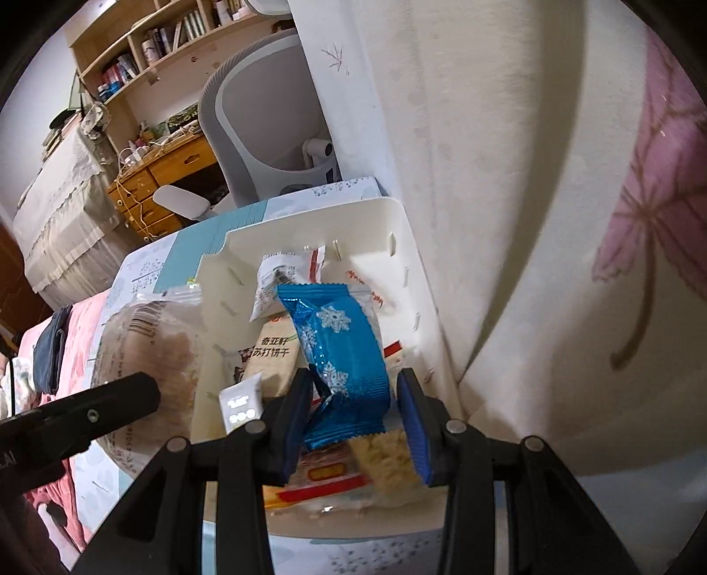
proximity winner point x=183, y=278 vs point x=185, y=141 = point x=183, y=278
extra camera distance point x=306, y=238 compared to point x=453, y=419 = 10 inches
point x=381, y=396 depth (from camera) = 4 inches
